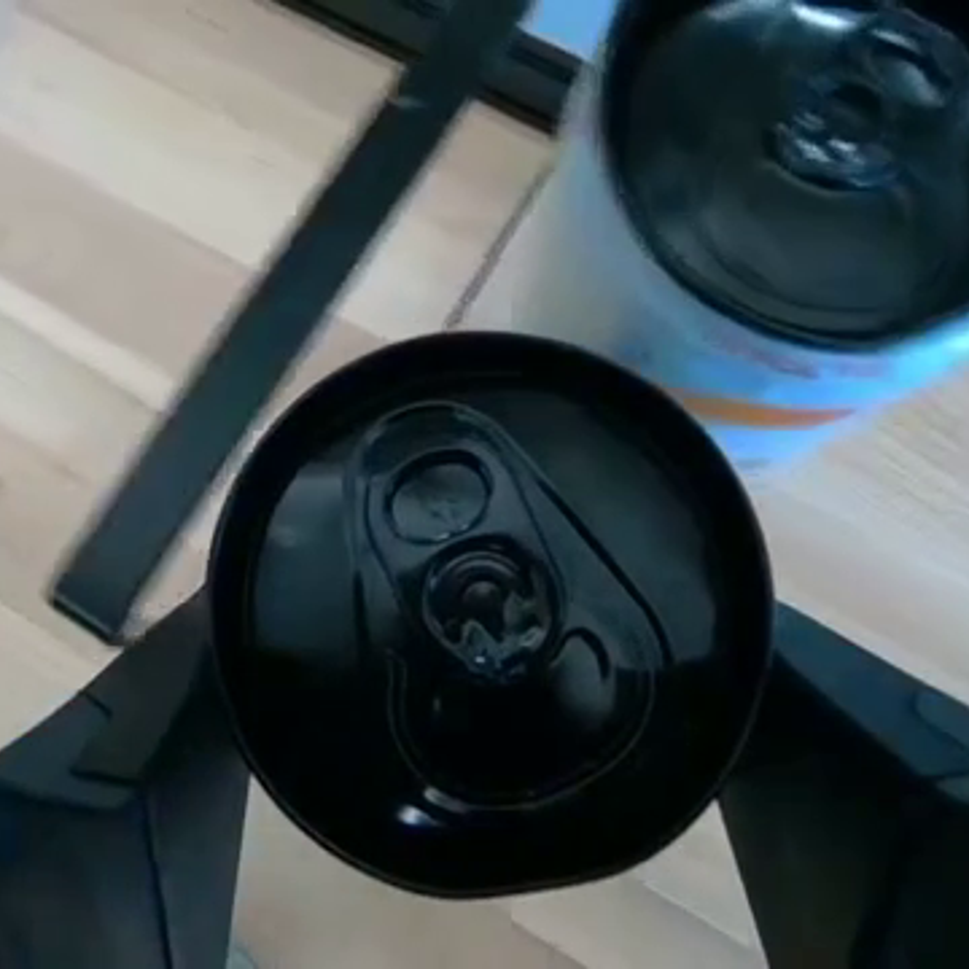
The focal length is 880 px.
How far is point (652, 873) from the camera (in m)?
0.262
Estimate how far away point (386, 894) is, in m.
0.262
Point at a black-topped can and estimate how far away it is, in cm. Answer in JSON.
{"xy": [493, 577], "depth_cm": 8.4}
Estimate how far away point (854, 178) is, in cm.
9.2
